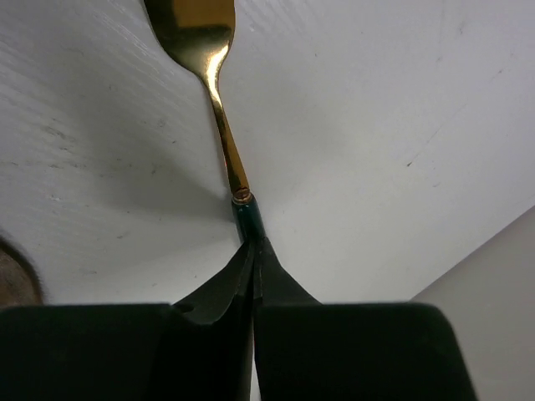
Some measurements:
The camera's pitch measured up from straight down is 48°.
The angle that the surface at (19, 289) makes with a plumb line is 86°.
